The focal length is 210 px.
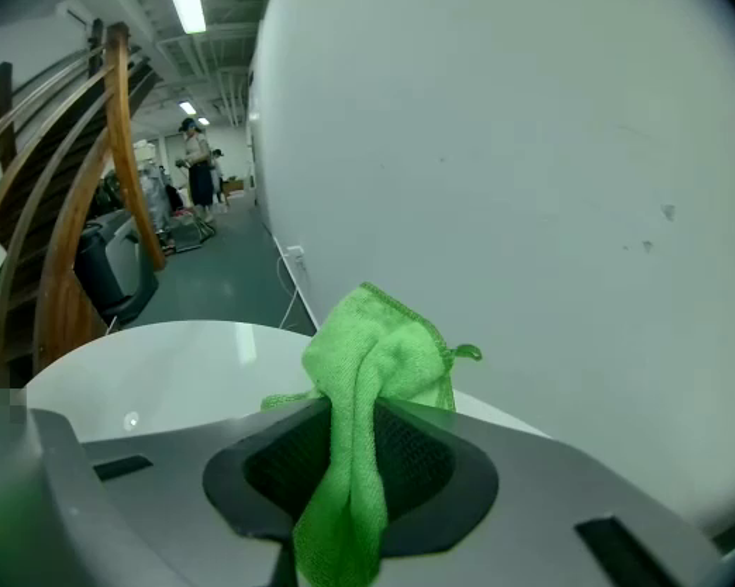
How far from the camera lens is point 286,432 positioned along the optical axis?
68 mm

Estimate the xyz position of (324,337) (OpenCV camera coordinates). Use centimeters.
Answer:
(-2.6, 2.7, 12.5)

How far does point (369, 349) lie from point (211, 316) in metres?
1.495

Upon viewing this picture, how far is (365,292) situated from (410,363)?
0.179ft

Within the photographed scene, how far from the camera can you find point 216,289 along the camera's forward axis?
1.423m

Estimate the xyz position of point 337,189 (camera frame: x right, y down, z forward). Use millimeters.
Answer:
(-72, -255, 486)

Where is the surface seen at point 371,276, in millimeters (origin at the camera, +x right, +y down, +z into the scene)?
(8, -36, 447)

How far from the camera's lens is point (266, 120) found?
1140 millimetres

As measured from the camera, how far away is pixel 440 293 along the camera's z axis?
285 millimetres

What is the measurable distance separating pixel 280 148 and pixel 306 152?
48.9cm

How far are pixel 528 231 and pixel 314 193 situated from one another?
632 mm

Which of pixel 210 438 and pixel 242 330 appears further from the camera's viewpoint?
pixel 242 330

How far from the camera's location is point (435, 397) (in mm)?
118

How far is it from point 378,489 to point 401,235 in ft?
1.024

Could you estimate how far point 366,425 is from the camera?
0.330 ft

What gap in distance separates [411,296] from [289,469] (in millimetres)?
301

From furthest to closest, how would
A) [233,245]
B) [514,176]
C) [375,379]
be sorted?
[233,245] → [514,176] → [375,379]

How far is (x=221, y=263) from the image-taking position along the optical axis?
1718 mm

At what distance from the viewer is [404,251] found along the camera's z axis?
33.1 centimetres

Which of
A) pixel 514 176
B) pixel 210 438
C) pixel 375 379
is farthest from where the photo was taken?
pixel 514 176

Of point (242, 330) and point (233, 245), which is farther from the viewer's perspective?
point (233, 245)

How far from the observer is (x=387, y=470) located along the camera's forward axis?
88mm

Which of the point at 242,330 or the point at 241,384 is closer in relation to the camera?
the point at 241,384
